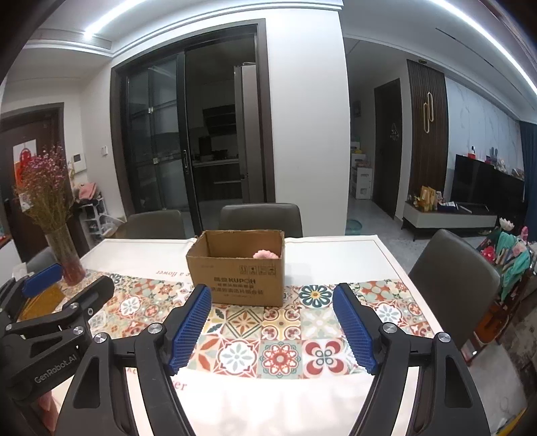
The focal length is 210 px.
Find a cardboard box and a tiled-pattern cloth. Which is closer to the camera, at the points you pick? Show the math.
Cardboard box: at (221, 261), depth ≈ 44.5 cm
Tiled-pattern cloth: at (297, 339), depth ≈ 40.3 cm
Compare the depths: 40.3 < 44.5
Closer: tiled-pattern cloth
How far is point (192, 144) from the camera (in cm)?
341.6
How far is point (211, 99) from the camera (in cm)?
297.8
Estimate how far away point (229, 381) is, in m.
0.31
